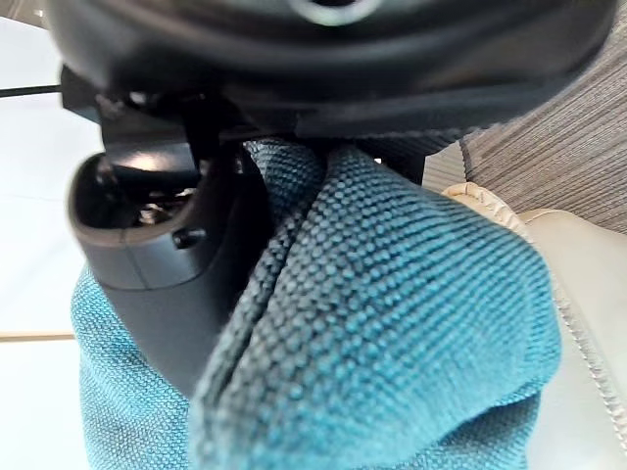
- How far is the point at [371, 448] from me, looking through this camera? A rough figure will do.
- Approximately 5 centimetres.
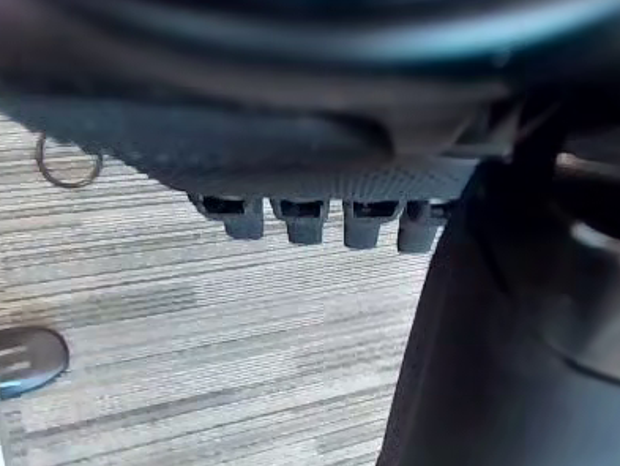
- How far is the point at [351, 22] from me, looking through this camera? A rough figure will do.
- Approximately 5 centimetres.
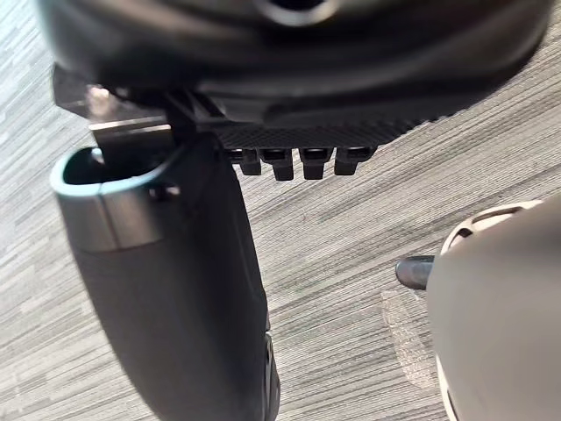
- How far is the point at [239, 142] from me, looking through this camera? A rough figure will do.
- Approximately 7 centimetres.
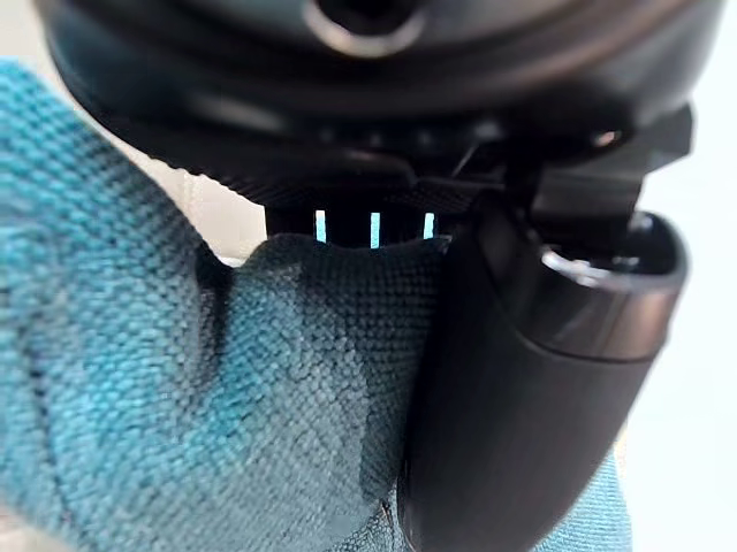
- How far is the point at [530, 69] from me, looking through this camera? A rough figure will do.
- Approximately 4 centimetres.
